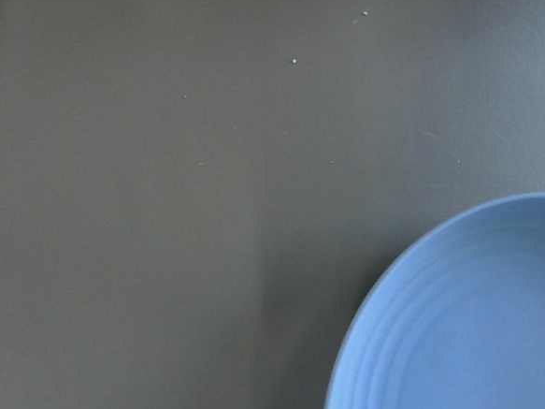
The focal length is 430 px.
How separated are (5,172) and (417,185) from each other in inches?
8.19

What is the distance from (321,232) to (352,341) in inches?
2.18

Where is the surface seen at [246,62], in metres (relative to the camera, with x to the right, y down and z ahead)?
(-0.014, -0.074, 0.228)

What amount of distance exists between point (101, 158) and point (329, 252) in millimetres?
124

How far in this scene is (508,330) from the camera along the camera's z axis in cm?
23.2

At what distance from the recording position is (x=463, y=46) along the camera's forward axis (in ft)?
0.809

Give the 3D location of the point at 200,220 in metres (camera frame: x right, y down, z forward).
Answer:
(-0.036, 0.008, 0.217)

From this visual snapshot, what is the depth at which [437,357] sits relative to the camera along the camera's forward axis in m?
0.225

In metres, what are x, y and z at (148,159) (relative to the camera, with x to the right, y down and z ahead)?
(-0.062, -0.022, 0.216)

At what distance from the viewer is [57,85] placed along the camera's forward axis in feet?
0.701

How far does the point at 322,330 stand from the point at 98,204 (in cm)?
12.8

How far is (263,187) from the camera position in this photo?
8.78 inches

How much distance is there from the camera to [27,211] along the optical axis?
206mm

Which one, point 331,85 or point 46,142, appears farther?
point 331,85

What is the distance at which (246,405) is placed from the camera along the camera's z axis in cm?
21.2

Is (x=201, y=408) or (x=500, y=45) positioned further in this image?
(x=500, y=45)

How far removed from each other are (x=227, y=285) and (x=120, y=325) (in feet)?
0.178

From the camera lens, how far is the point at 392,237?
23.1 centimetres

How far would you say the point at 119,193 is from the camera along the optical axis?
0.699 feet

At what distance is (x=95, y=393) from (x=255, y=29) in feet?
0.649
